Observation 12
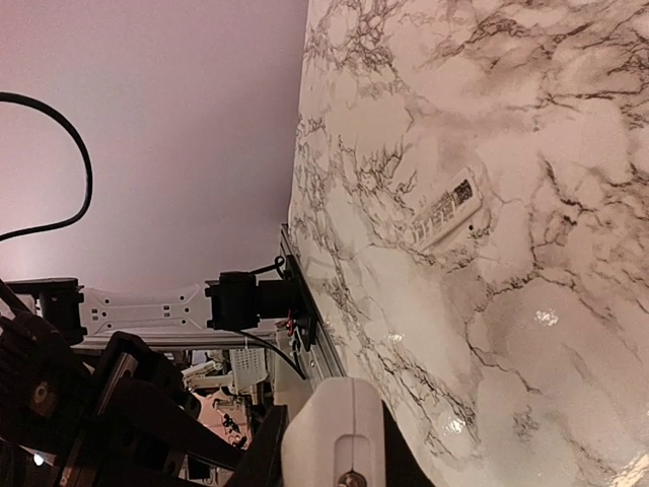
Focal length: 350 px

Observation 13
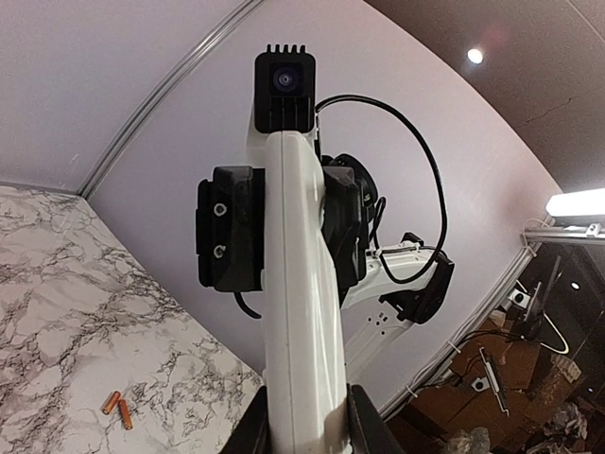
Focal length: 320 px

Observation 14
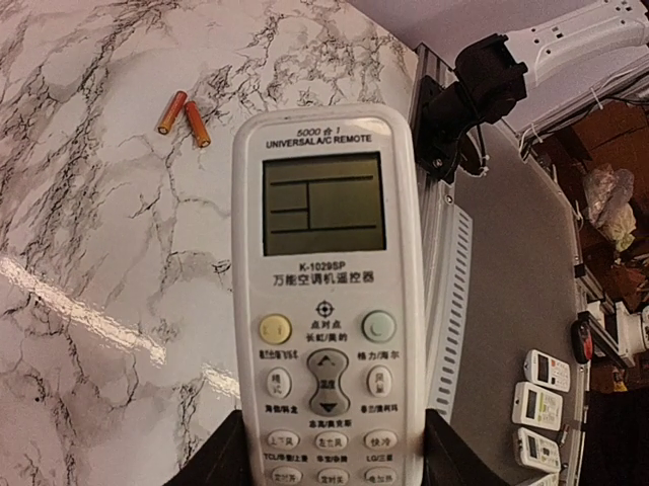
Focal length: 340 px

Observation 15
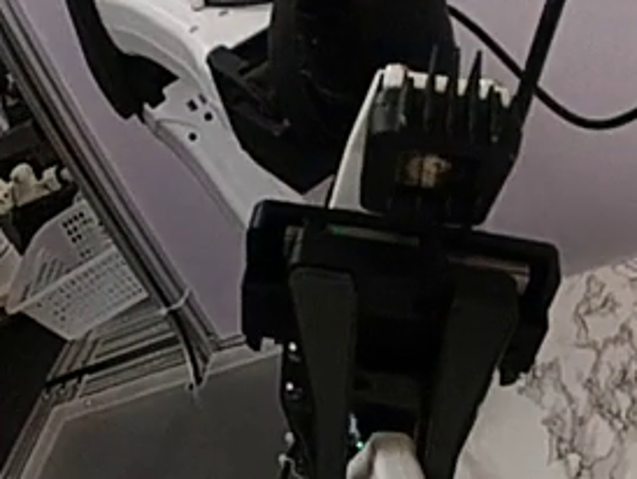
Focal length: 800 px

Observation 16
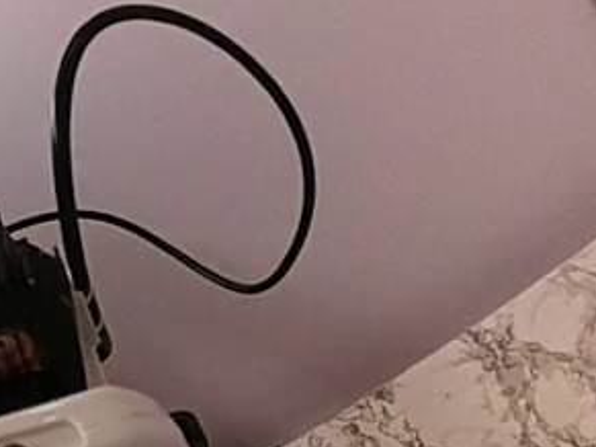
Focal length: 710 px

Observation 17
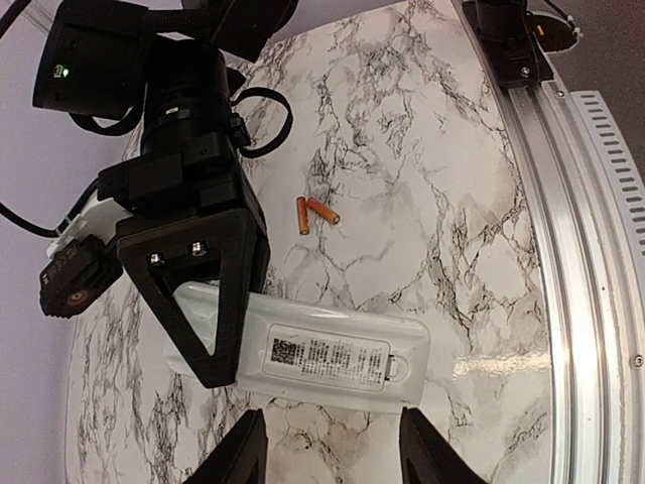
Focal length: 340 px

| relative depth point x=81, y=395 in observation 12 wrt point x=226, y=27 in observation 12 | -17.2 inches. |
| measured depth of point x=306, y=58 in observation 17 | 19.0 inches. |
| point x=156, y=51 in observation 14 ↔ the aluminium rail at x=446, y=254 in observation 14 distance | 14.4 inches. |
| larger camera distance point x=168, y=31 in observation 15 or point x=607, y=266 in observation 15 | Point x=607, y=266 in observation 15. |
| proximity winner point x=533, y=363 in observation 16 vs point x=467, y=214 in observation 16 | Point x=533, y=363 in observation 16. |
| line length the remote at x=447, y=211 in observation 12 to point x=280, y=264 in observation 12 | 18.6 inches. |
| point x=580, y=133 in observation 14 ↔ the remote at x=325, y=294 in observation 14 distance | 89.6 inches. |
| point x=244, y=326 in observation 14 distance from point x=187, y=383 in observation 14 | 5.9 inches. |
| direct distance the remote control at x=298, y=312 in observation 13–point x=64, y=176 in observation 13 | 33.6 inches. |
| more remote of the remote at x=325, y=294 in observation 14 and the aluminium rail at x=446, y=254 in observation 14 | The aluminium rail. |
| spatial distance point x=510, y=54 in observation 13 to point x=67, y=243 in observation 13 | 100.0 inches. |
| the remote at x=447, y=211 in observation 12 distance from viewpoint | 7.3 inches. |
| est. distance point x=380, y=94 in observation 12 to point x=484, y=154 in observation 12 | 5.4 inches. |
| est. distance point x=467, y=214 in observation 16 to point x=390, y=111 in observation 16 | 6.1 inches. |
